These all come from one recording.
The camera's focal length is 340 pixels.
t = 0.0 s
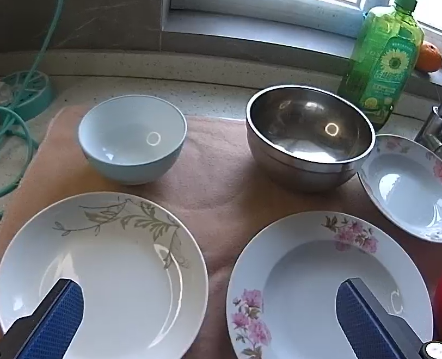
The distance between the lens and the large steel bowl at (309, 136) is thirty-nine centimetres.
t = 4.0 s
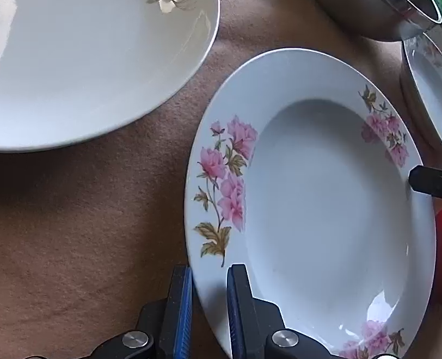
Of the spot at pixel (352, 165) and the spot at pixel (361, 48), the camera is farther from the spot at pixel (361, 48).
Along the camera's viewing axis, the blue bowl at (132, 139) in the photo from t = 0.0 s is thirty-five centimetres out.
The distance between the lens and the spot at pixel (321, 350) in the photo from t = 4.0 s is seven centimetres.
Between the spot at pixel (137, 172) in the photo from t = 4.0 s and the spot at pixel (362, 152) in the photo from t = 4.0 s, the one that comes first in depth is the spot at pixel (137, 172) in the photo from t = 4.0 s.
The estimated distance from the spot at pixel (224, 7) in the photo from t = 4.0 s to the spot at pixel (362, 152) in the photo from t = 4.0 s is thirteen centimetres.
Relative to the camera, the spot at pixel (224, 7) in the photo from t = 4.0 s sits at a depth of nineteen centimetres.
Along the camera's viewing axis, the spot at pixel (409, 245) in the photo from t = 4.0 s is twenty-one centimetres out.
